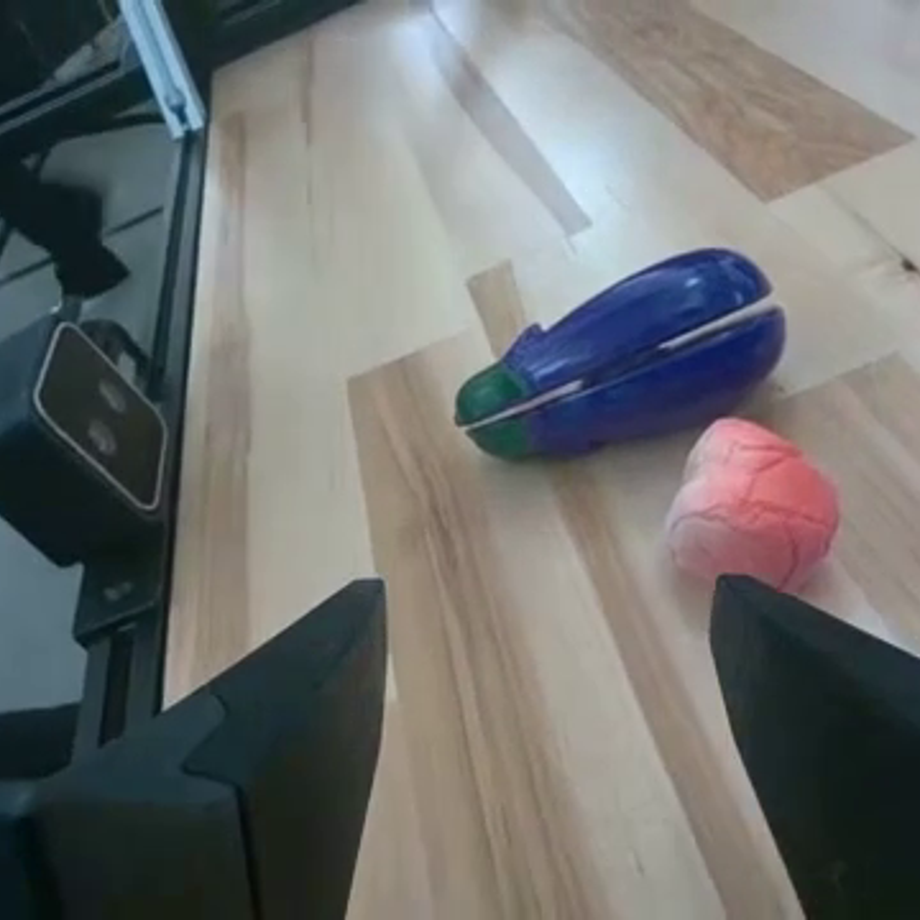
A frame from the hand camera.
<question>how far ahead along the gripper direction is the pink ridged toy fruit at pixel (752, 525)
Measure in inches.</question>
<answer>1.2 in.</answer>
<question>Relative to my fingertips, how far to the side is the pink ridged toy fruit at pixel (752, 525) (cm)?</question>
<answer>Right 3.6 cm.</answer>
